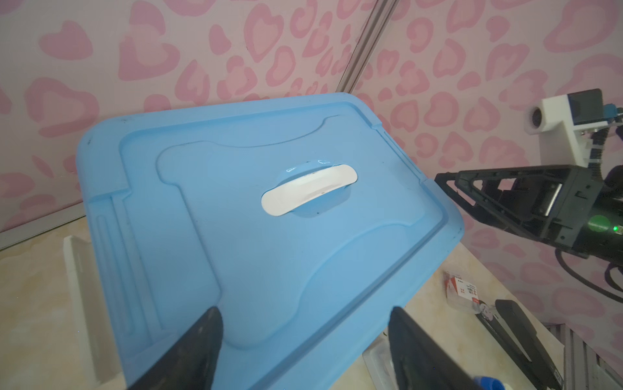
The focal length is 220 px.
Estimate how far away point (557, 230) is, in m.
0.199
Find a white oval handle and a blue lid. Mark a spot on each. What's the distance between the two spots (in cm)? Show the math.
White oval handle: at (295, 192), depth ≈ 19.9 cm
Blue lid: at (306, 277), depth ≈ 16.3 cm
Offset across the image ≈ 6.0 cm
Depth offset = 19.9 - 16.3 = 3.6 cm
Total distance = √(offset across the image² + depth offset²) = √(6.0² + 3.6²) = 7.0 cm
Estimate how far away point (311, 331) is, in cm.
14.5
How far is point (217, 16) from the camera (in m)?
0.276
